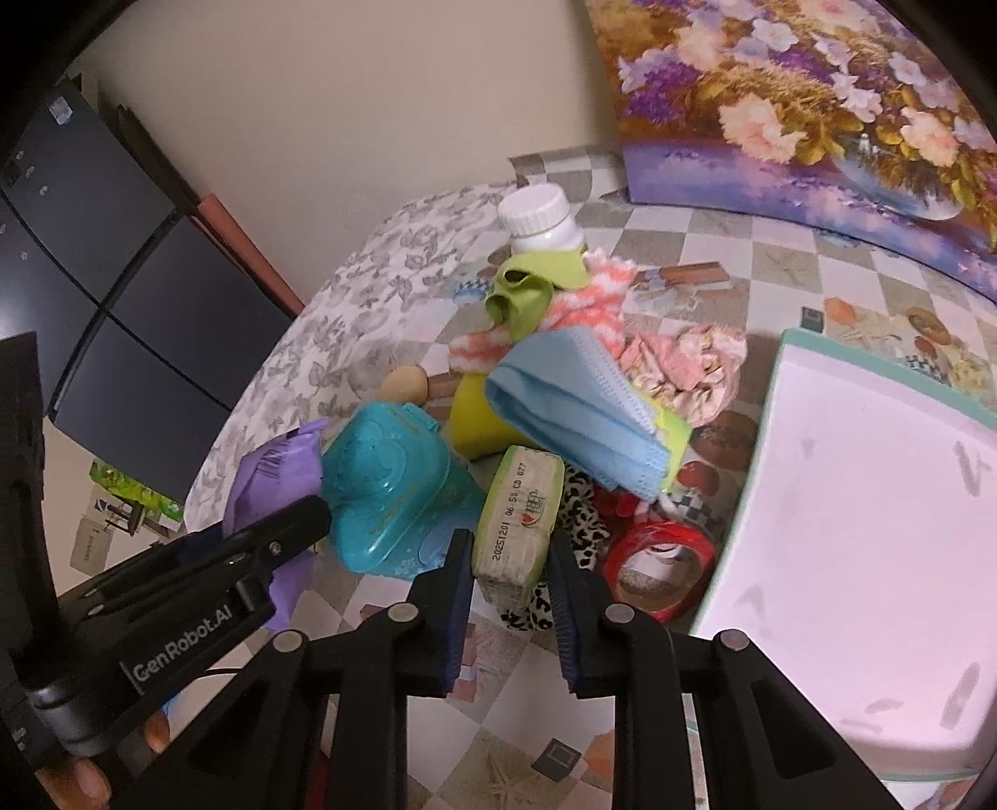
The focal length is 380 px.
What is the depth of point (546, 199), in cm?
22.8
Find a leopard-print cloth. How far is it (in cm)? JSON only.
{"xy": [579, 518], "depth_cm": 17.9}
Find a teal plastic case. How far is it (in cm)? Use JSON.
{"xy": [387, 485], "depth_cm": 17.4}
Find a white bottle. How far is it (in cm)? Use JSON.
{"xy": [539, 215], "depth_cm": 22.7}
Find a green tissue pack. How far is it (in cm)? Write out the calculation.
Position in the image: (519, 518)
Opposite edges: (480, 520), (549, 538)
Size in pixels = √((549 − 480)² + (538 − 520)²) = 71 px
True size ≈ 2.2 cm
Distance from the camera = focal length × true size / size in pixels = 380 × 2.2 / 71 = 11.8 cm
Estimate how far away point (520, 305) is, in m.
0.207
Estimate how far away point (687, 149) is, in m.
0.272
